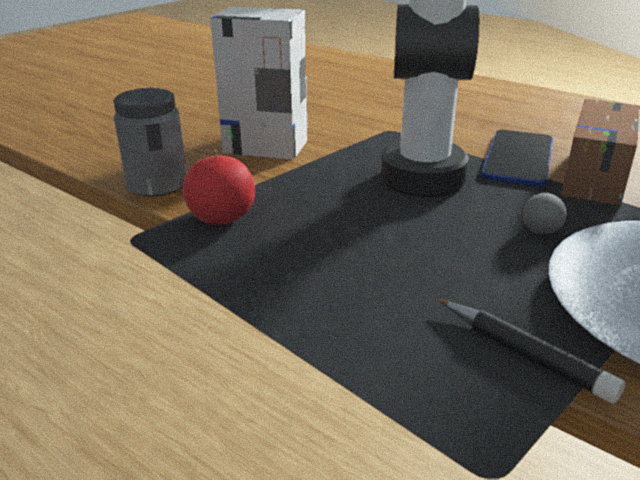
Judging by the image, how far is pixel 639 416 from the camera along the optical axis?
418 mm

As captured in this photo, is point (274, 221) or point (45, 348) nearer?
point (274, 221)

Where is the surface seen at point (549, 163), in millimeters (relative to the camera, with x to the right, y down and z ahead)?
(278, -93, 758)

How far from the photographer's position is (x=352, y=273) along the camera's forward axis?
56.7 centimetres

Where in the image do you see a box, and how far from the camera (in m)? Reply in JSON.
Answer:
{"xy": [602, 152], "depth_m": 0.658}

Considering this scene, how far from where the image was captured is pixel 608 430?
0.418 m

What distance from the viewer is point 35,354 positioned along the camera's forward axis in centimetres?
154.3

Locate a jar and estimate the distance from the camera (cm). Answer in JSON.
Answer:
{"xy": [150, 141], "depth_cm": 66.4}

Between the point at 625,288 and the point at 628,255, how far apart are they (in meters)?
0.052

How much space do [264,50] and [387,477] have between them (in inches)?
34.23

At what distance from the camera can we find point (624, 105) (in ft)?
2.454

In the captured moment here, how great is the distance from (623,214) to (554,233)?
0.308 feet

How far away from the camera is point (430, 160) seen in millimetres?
694

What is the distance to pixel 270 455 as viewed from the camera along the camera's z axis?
127.2 centimetres

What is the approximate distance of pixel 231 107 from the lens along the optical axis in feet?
2.541

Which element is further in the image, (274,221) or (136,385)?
(136,385)

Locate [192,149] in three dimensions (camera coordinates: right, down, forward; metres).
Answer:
(-0.168, -0.119, 0.823)

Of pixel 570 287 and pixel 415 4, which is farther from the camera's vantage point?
pixel 415 4

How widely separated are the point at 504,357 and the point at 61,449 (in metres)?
1.115
